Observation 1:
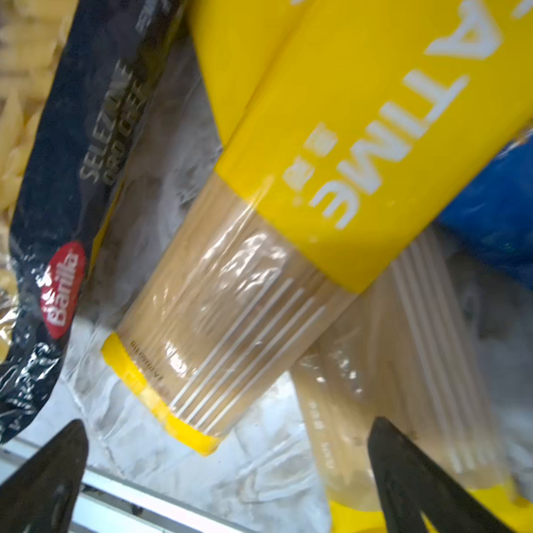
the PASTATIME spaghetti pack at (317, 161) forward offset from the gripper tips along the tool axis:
2 inches.
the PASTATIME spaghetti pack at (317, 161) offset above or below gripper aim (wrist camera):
Up 3 inches.
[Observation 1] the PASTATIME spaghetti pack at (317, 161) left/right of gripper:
Right.
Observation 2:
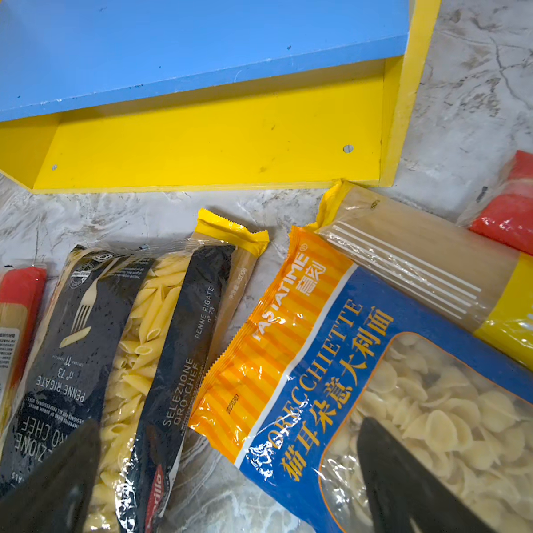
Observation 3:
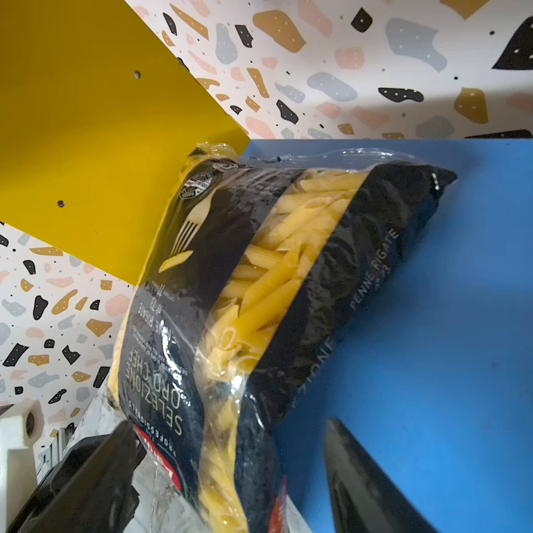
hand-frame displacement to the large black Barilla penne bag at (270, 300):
Right 1 inch, then up 1 inch, then forward 2 inches.
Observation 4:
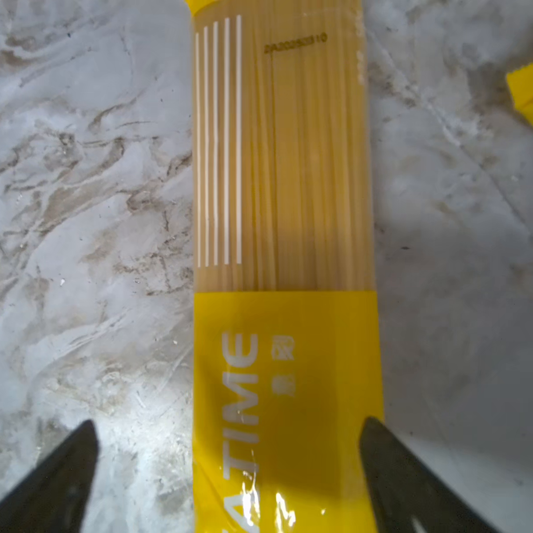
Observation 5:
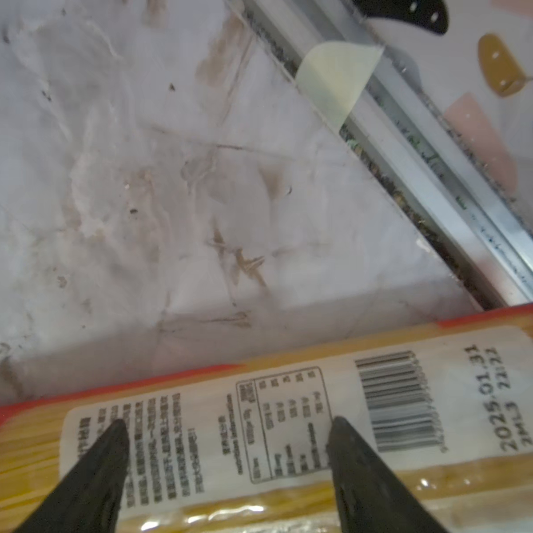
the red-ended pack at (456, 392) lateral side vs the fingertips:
Right.
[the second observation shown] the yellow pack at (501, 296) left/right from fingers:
Right 7 inches.
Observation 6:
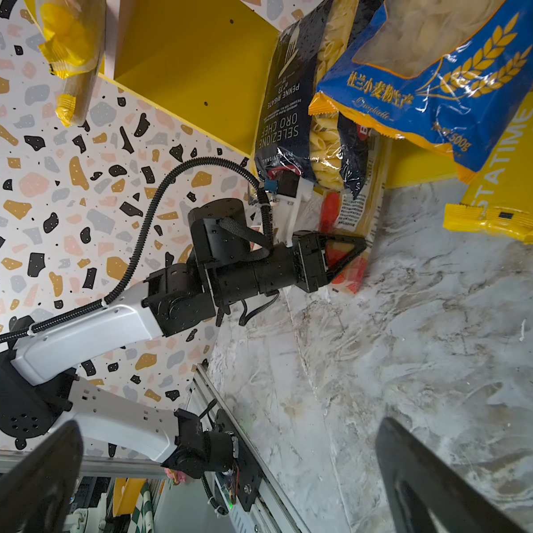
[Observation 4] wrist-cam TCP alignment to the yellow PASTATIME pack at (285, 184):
Right 1 inch, then up 2 inches.
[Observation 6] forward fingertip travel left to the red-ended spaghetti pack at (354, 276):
12 inches.
